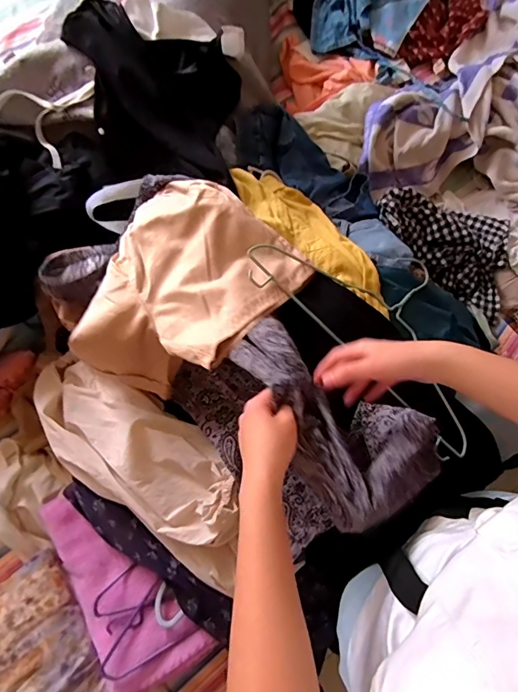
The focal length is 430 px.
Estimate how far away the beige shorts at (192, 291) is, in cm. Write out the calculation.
Endpoints: (94, 369), (251, 211)
True size: about 32.7 cm
Size in the image = sqrt((251 - 94)^2 + (369 - 211)^2) = 223 px
Distance from the camera = focal length * true size / size in the image = 430 * 32.7 / 223 = 63.1 cm
